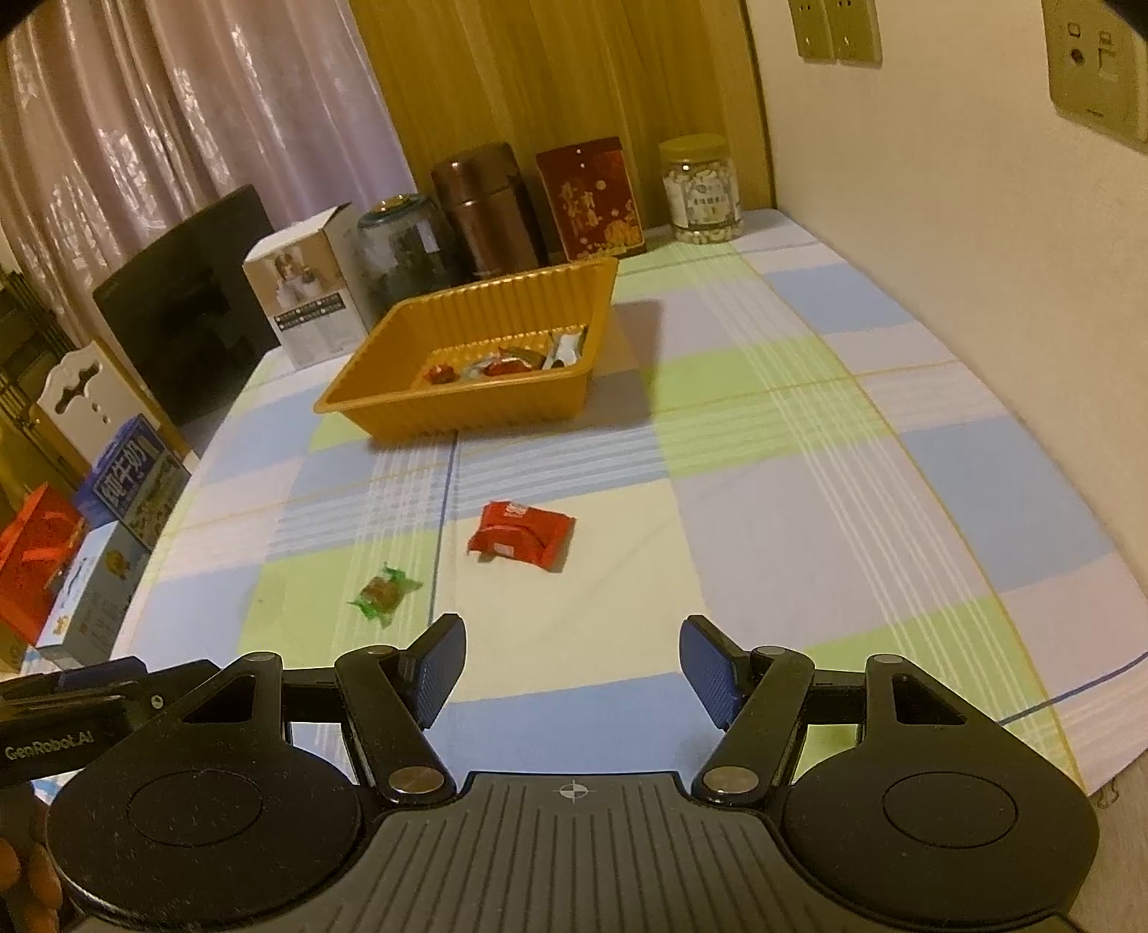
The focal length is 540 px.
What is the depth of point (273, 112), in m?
1.095
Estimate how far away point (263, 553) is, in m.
0.432
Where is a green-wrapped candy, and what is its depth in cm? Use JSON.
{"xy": [384, 593], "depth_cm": 35.5}
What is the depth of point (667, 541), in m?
0.340
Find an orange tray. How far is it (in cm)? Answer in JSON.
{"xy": [402, 417], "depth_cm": 46.7}
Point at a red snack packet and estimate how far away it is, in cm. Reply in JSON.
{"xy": [521, 533], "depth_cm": 34.7}
